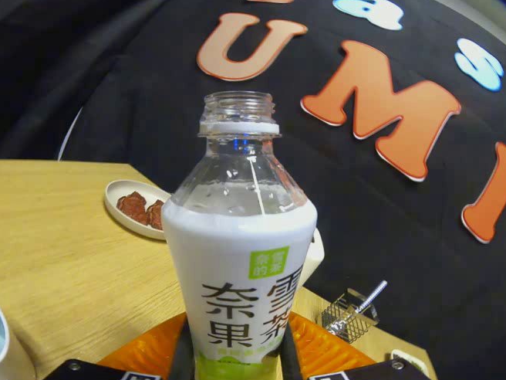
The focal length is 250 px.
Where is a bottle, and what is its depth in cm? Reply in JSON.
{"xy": [237, 214], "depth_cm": 7.5}
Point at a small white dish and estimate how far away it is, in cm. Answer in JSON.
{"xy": [120, 189], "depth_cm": 47.7}
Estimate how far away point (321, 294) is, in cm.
56.6
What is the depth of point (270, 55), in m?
0.565
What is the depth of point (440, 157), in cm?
44.4
